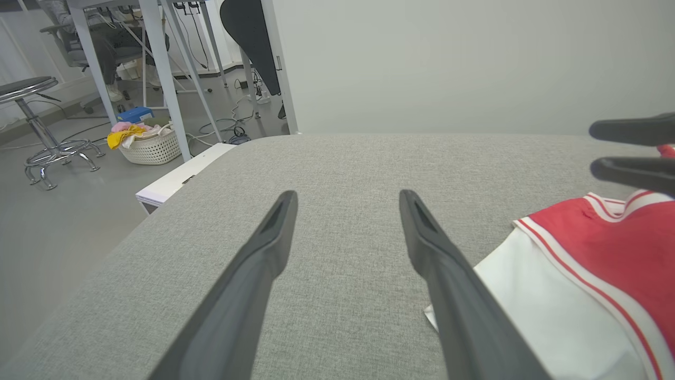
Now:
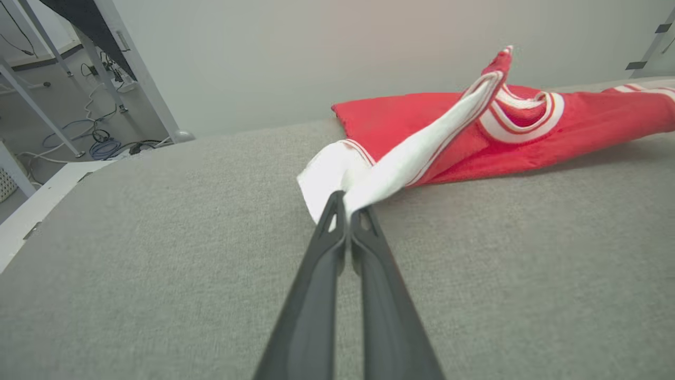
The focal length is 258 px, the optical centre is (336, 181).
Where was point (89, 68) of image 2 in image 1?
[240, 83]
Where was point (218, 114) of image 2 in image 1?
[327, 124]
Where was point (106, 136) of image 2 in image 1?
[242, 132]
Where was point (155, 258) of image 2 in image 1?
[279, 186]
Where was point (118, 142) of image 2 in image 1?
[249, 138]
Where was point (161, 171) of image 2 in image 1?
[288, 145]
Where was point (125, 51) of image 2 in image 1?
[278, 70]
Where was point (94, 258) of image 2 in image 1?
[244, 181]
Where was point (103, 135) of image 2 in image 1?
[240, 131]
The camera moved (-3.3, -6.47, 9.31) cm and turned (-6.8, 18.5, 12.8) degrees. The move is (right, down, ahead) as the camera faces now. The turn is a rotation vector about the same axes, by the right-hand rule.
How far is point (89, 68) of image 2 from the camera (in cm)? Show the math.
Match in image 1: (240, 83)
Lens distortion: too large to triangulate
Depth by eye ≈ 180.7 cm
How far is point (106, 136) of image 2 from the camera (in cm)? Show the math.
Match in image 1: (242, 132)
Lens distortion: too large to triangulate
Depth by eye ≈ 110.0 cm
